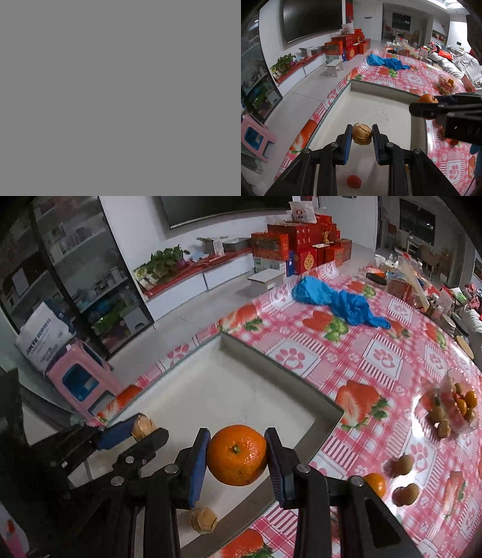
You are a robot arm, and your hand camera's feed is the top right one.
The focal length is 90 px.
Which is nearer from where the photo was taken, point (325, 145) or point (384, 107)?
point (325, 145)

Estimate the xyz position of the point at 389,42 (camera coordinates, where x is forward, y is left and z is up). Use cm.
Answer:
(104.5, -36.8, 82.7)

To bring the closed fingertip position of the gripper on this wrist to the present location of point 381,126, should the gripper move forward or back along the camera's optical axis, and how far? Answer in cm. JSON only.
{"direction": "forward", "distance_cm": 6.8}

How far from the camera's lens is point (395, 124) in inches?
7.94

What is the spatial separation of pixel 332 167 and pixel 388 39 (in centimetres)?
542.8

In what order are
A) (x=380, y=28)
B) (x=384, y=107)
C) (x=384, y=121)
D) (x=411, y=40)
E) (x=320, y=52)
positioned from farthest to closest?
(x=411, y=40)
(x=380, y=28)
(x=320, y=52)
(x=384, y=107)
(x=384, y=121)

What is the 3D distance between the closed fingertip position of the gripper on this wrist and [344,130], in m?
0.07

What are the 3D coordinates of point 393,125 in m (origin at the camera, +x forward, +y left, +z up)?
(0.201, -0.071, -0.050)

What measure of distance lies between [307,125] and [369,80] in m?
0.25

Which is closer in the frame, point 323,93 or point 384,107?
point 384,107

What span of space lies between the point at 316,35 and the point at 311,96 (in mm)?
1442

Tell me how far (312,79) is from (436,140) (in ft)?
5.41

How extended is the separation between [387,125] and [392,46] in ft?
3.68

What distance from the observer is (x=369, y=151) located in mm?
161

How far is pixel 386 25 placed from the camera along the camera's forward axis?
3.64 m

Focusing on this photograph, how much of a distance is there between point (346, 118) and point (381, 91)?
122mm

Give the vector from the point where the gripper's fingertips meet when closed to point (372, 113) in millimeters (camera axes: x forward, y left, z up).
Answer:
(94, -24, 11)

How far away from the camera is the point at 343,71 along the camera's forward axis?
1.51 metres

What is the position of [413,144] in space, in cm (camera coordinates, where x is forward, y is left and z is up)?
(16.5, -11.2, -9.0)

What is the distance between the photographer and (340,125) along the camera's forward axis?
199mm

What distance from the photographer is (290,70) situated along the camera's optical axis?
1041 mm

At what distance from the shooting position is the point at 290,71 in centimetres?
102.3

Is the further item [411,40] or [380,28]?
[411,40]

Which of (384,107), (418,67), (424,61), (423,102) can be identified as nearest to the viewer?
(423,102)

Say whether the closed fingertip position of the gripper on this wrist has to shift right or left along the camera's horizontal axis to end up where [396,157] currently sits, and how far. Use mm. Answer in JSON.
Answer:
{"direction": "right", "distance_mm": 27}

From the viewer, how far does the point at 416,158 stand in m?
0.06

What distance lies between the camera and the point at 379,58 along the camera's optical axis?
1.471 feet
